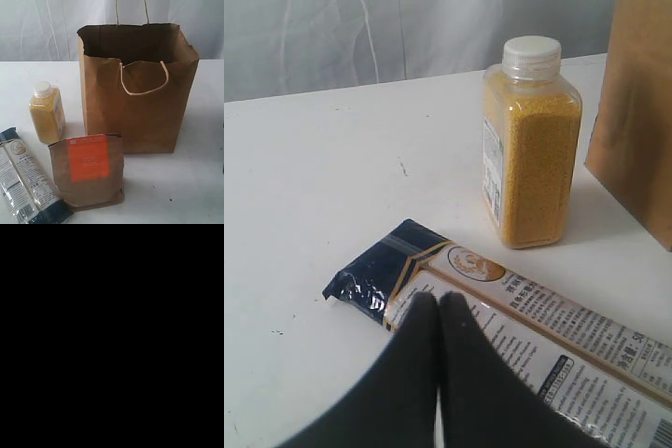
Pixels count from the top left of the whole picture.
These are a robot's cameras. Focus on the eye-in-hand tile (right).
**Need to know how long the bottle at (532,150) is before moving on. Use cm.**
16 cm

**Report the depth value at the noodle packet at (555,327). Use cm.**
27 cm

